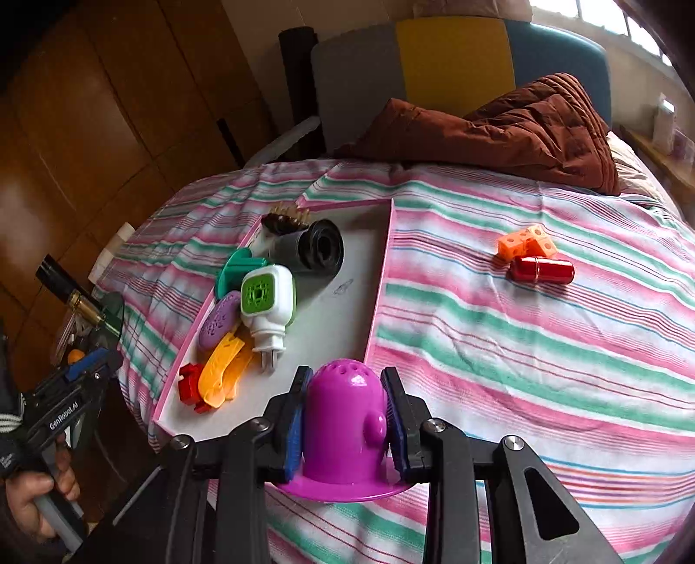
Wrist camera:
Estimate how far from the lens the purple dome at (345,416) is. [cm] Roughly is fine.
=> 8 centimeters
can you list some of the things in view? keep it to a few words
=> tray, purple dome, red cylinder, white plug-in device, striped sheet, brown blanket
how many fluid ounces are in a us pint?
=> there are 16 us fluid ounces in a us pint.
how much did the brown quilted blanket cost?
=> can't tell from the photo
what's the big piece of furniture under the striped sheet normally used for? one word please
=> sleeping
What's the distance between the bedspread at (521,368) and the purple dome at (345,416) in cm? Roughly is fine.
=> 17 centimeters
